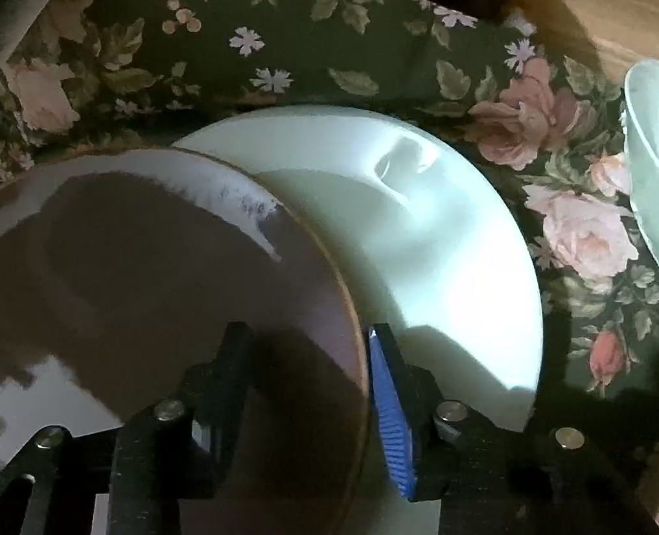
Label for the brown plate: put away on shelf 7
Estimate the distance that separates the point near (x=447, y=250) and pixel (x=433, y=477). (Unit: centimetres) The distance is about 8.7 cm.
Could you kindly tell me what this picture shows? It shows a gripper at the edge of a brown plate that overlaps a pale round dish on a dark floral cloth.
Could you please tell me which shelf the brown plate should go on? Shelf 7, please.
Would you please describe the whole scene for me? A gripper with dark jaws, one showing a ridged blue pad, is positioned at the rim of a brown plate. The brown plate overlaps a pale, glossy round dish, and the edge of another pale dish shows at the right. Beneath them is a dark green fabric printed with pink roses, leaves and small pale flowers.
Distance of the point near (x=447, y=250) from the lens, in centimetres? Depth: 13.8 cm.
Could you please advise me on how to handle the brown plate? Grip it gently but firmly by its rim and keep it level, as it could chip or break if dropped.
